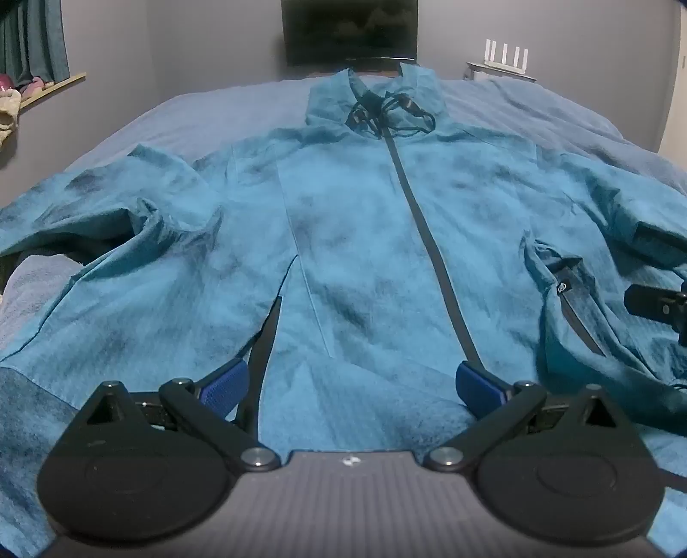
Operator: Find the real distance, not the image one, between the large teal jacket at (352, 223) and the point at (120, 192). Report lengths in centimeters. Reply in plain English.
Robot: About 34.0 centimetres apart.
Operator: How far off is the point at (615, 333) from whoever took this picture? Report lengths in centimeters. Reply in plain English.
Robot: About 22.8 centimetres.
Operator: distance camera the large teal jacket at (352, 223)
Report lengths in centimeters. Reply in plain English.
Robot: Roughly 37.0 centimetres.
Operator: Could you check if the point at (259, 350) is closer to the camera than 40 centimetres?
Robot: Yes.
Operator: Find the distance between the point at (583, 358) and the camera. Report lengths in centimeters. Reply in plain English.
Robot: Depth: 19.0 centimetres.
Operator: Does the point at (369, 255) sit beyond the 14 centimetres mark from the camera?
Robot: Yes.
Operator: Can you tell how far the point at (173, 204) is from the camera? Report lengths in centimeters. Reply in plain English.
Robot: The depth is 35.0 centimetres.
